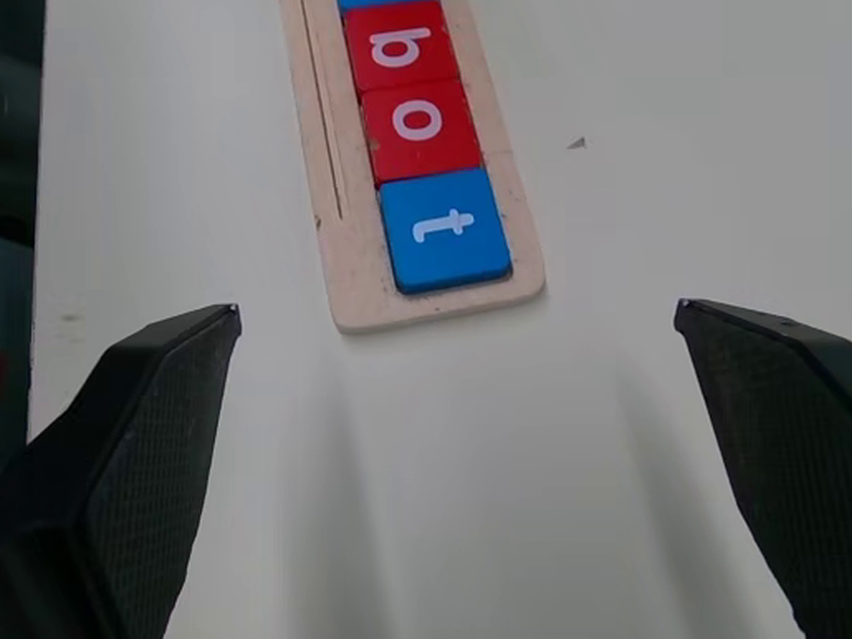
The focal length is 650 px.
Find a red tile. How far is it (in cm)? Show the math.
Pixel: (421, 126)
Edge pixels: (367, 139), (471, 120)
Apparent size = √((471 - 367)² + (139 - 120)²) = 106 px
Real size ≈ 3.1 cm
Depth = focal length · real size / apparent size = 650 · 3.1 / 106 = 19.0 cm
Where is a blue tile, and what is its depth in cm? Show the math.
Pixel: (442, 217)
Edge pixels: (389, 240), (499, 221)
Apparent size = √((499 - 389)² + (240 - 221)²) = 112 px
Real size ≈ 3.1 cm
Depth = focal length · real size / apparent size = 650 · 3.1 / 112 = 18.0 cm
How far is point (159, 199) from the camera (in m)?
0.19
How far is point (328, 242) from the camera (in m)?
0.18
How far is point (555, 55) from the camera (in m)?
0.21
